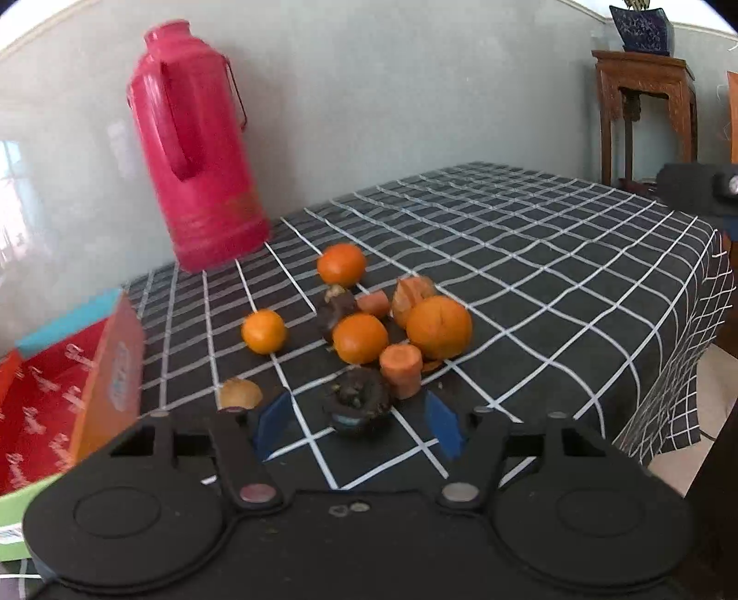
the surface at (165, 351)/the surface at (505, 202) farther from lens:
The surface at (505, 202).
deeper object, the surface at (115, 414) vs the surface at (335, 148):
The surface at (335, 148).
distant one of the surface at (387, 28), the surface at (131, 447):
The surface at (387, 28).
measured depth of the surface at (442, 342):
18.4 cm.
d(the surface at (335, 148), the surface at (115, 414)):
54.7 cm.
